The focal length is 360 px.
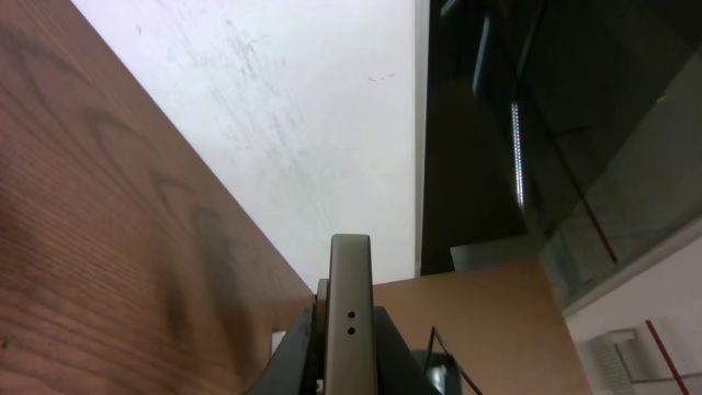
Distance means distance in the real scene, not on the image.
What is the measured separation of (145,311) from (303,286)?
2.587 ft

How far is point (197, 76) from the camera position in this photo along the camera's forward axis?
45.8 centimetres

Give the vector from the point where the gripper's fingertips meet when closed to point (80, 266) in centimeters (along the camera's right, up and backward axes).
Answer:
(-24.8, -2.8, -22.5)

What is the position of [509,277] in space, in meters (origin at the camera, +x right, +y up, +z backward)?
(0.486, -0.247, -1.112)

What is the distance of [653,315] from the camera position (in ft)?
7.252

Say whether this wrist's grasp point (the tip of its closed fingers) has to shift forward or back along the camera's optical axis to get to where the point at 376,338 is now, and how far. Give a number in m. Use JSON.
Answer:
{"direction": "back", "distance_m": 0.022}

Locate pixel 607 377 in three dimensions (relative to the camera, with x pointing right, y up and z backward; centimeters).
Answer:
(190.5, -135.4, -265.3)

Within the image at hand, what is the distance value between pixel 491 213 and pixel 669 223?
28.56 inches

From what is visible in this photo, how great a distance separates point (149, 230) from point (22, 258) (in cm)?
15.7

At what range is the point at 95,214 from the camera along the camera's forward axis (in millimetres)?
347

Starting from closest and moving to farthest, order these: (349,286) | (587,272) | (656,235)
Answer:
(349,286)
(656,235)
(587,272)

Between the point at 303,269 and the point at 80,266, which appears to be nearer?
the point at 80,266

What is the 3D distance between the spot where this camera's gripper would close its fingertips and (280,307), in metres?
0.838

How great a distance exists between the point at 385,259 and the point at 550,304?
1.640 feet

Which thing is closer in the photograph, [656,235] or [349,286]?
[349,286]

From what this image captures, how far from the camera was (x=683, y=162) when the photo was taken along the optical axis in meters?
1.108

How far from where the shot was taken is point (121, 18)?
1.259 feet

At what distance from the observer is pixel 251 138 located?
1.864 feet

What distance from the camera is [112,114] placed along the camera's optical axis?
1.293 feet

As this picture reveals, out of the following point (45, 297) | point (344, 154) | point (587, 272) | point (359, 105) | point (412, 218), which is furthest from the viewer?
point (587, 272)

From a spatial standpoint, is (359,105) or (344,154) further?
(344,154)

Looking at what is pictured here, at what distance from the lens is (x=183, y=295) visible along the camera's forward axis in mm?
476

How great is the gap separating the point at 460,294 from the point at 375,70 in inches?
33.82

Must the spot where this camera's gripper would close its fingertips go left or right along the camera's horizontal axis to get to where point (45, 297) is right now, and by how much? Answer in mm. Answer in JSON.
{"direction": "left", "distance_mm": 247}

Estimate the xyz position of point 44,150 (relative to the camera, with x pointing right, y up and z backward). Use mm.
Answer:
(-266, 41, -303)

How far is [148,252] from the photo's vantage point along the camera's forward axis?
1.372 feet

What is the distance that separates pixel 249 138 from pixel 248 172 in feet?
0.302
